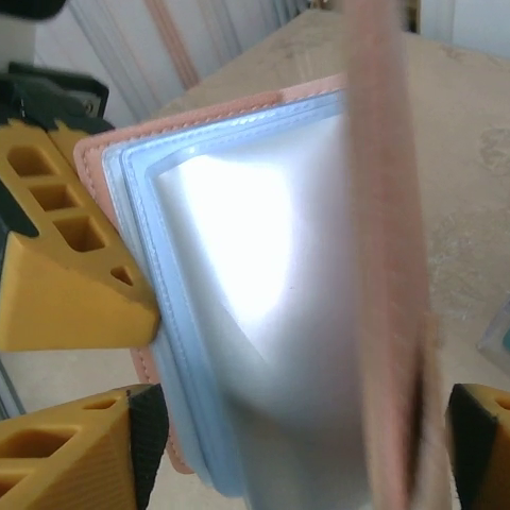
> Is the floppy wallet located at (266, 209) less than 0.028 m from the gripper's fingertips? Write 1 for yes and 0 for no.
0
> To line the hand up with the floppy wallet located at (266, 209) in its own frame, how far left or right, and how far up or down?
0.009 m left; 0.038 m up
